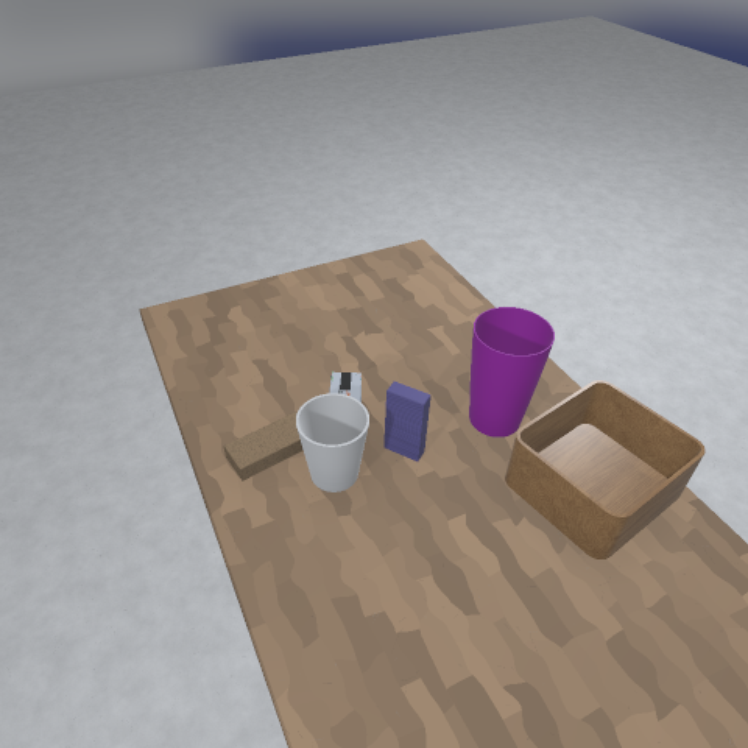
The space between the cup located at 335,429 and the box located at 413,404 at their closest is 32mm.
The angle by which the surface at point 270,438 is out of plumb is 90°.
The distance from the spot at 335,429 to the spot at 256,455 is 100mm.
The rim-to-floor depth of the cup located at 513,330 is 145mm.
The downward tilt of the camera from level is 42°.
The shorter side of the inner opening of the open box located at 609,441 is 136mm.
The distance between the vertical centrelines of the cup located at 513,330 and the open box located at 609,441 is 145mm.
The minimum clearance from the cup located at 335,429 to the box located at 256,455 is 19mm.
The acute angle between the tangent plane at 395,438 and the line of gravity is 0°.
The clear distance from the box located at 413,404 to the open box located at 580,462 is 101mm.
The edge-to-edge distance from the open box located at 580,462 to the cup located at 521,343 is 31mm.
